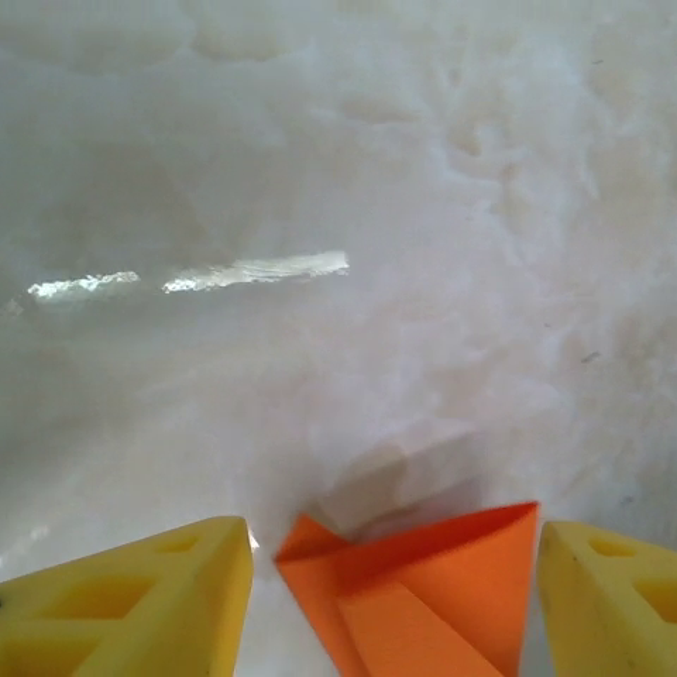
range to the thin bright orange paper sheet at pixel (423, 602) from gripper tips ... 2.1 inches
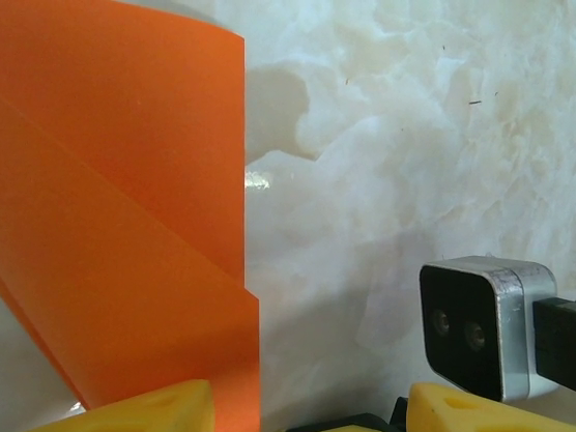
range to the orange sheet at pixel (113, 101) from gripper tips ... 3.2 inches
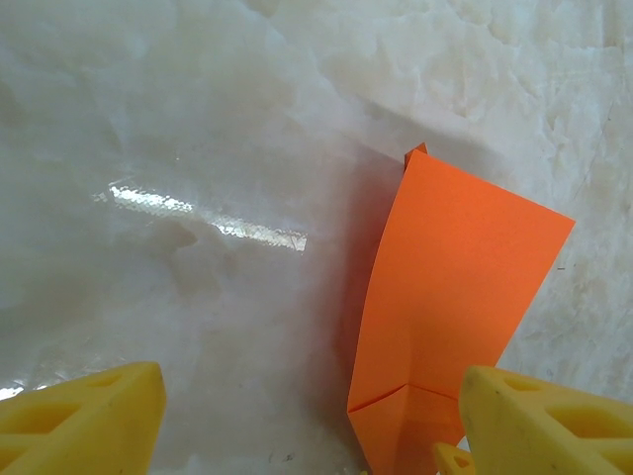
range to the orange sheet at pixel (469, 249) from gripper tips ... 3.5 inches
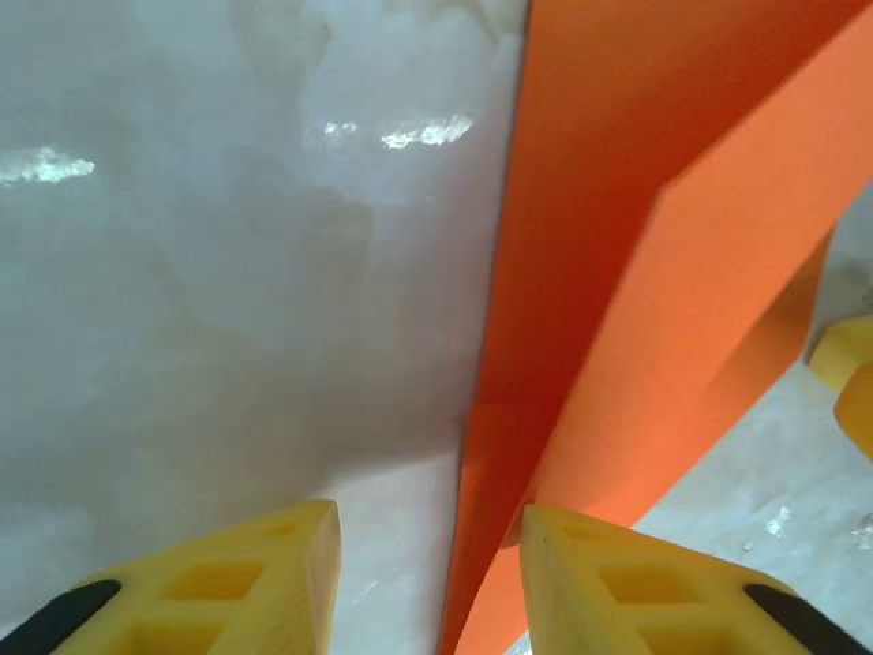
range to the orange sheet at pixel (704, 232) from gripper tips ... 2.5 inches
